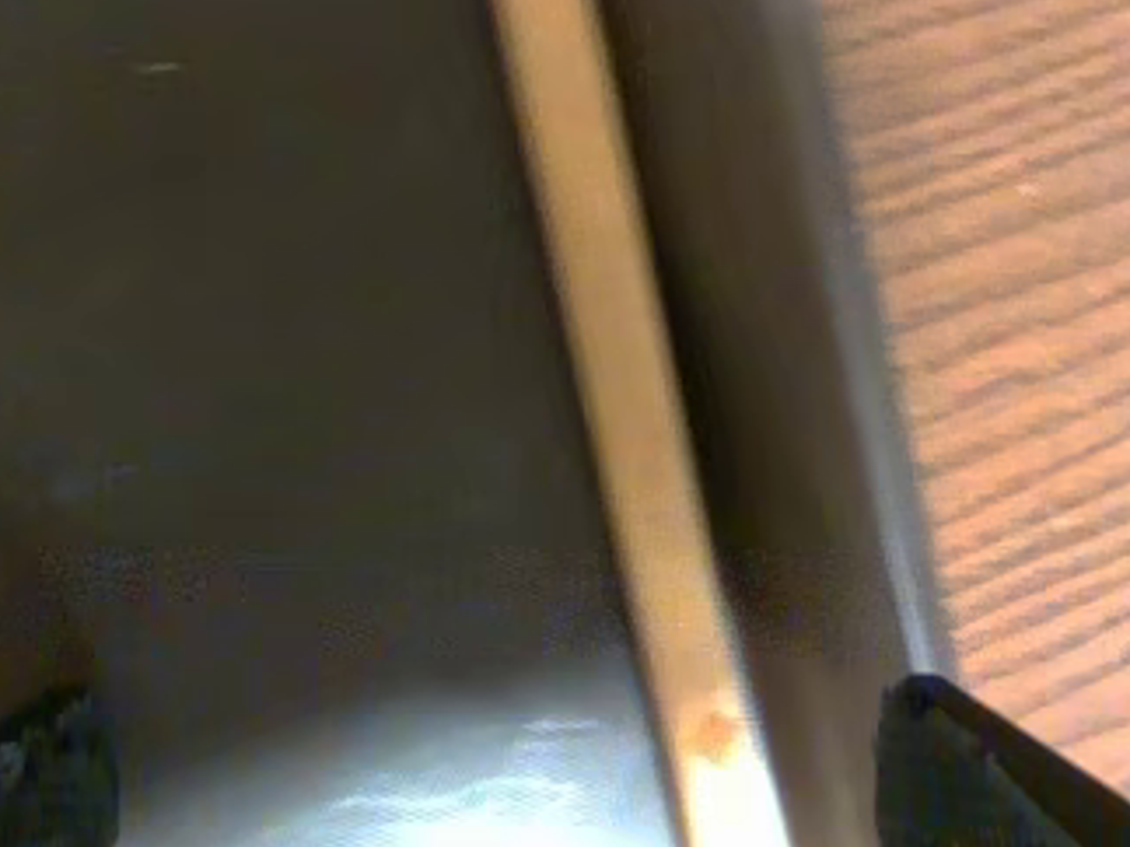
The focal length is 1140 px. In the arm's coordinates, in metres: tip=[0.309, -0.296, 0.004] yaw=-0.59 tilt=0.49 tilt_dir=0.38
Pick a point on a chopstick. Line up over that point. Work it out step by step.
Chopstick: pixel (589, 302)
Going straight down, the gripper lands at: (448, 690)
Offset right in the picture ≈ 0.013 m
Offset up in the picture ≈ 0.036 m
Picture right, in the arm's axes = (cos(yaw), sin(yaw)) = (cos(-0.59), sin(-0.59)) = (0.831, -0.556)
Picture up, in the arm's axes = (-sin(yaw), cos(yaw)) = (0.556, 0.831)
Move = offset right × picture right + offset up × picture up = 0.013 × (0.831, -0.556) + 0.036 × (0.556, 0.831) = (0.031, 0.023) m
New position = tip + move = (0.309, -0.296) + (0.031, 0.023) = (0.340, -0.273) m
Length of the move = √(0.031² + 0.023²) = 0.039 m
Lined up to begin with (within 0.02 m)? 0.039 ≥ 0.02, so no
